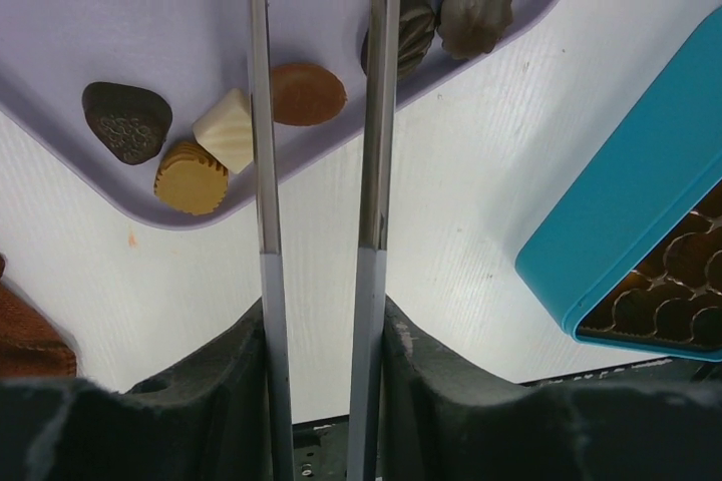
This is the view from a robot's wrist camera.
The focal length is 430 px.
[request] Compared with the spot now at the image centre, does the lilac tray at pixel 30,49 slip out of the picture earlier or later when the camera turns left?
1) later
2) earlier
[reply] 1) later
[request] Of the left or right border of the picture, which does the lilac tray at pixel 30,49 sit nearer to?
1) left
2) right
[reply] 1) left
